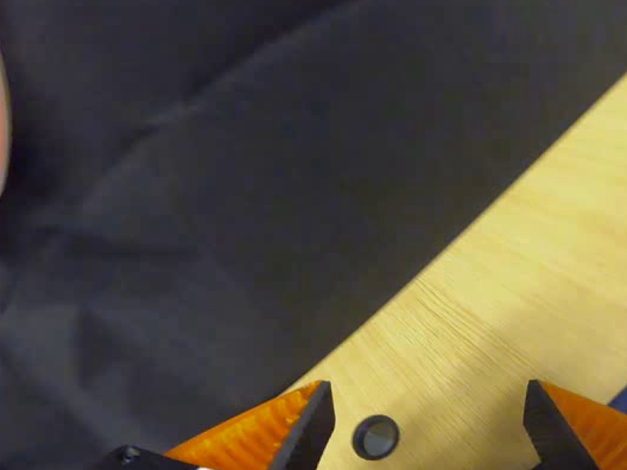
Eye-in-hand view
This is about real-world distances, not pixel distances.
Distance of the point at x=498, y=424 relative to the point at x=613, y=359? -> Around 9 cm
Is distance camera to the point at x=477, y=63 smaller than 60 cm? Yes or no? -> Yes
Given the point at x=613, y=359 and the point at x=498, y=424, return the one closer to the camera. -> The point at x=613, y=359
